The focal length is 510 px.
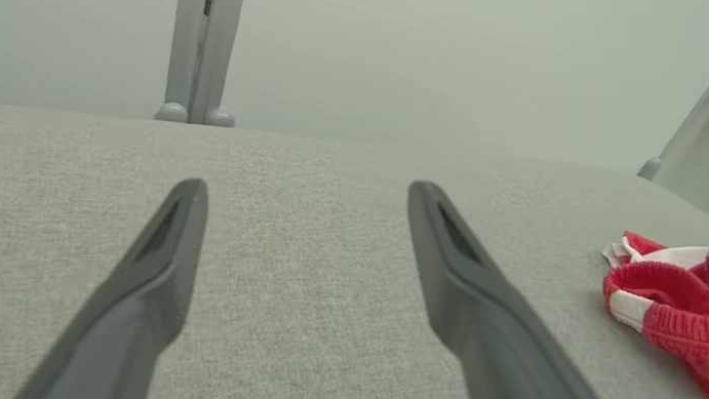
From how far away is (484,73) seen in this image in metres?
0.813

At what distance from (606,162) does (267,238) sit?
0.991m

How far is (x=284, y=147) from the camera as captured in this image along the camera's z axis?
0.383 metres

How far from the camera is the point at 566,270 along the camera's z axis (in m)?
0.352

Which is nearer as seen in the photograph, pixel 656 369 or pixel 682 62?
pixel 656 369

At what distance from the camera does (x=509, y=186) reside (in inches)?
17.60

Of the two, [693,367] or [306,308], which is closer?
[306,308]

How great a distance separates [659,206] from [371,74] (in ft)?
1.277

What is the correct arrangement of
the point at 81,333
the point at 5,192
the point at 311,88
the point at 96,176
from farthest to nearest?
the point at 311,88 > the point at 96,176 > the point at 5,192 > the point at 81,333

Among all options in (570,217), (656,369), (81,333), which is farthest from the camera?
(570,217)

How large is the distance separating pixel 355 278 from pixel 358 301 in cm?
1.6

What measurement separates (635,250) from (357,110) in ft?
1.523

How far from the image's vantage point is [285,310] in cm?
23.4

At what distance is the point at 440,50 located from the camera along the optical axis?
752 millimetres

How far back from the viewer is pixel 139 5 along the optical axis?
0.543 m

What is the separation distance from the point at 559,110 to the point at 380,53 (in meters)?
0.397

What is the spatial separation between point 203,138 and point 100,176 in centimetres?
9.4

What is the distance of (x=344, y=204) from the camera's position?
0.326m

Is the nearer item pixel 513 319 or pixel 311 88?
pixel 513 319

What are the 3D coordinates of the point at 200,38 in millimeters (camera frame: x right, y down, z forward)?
(-193, -204, 602)

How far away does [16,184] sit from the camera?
240 millimetres

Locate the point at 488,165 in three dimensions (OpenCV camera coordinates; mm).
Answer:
(123, -32, 480)

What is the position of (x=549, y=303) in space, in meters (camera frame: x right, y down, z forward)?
(0.113, 0.060, 0.311)
